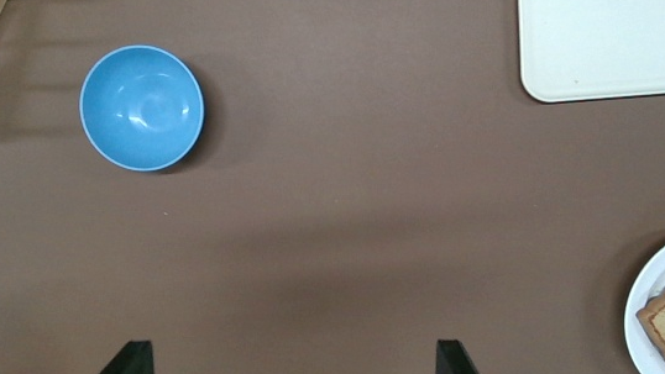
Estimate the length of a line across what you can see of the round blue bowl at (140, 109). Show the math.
Actual size ≈ 13.5 cm
Edge pixels: (142, 46), (142, 170)
Size in pixels = 170 - 46 = 124 px
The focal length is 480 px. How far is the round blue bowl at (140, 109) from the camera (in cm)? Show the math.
Distance from the camera = focal length · actual size / size in pixels = 480 · 13.5 / 124 = 52.3 cm
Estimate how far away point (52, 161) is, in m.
0.569
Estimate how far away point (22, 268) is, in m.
0.584
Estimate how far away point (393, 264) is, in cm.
57.3
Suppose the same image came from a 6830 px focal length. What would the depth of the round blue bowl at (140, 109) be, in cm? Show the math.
Distance from the camera = focal length · actual size / size in pixels = 6830 · 13.5 / 124 = 743.6 cm
